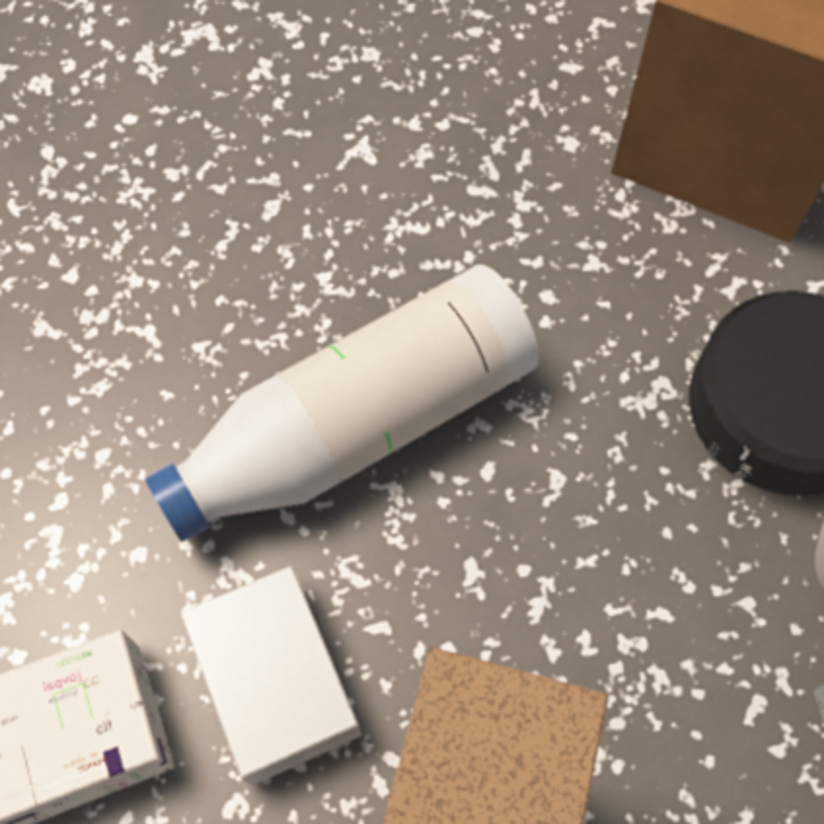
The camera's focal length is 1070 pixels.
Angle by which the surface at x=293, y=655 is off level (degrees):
0
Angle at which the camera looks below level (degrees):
65
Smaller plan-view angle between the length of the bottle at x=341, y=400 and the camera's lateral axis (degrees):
32
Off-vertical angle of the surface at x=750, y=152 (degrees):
0
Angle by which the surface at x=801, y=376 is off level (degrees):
0
